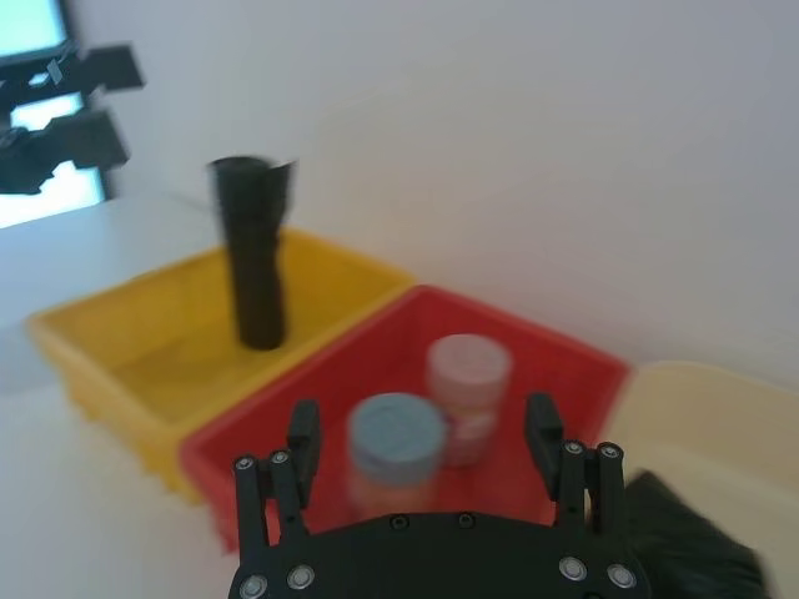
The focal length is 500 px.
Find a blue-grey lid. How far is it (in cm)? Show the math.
Position in the image: (397, 429)
Opposite edges: (350, 439), (445, 439)
Size in pixels = 445 - 350 = 95 px
True size: about 4.9 cm
Depth = focal length * true size / size in pixels = 500 * 4.9 / 95 = 25.8 cm
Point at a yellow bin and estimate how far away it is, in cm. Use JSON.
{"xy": [147, 356], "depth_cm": 41.4}
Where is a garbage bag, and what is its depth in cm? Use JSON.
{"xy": [689, 558], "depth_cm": 24.0}
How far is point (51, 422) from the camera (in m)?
0.352
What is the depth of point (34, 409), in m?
0.360
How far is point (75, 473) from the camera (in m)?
0.317
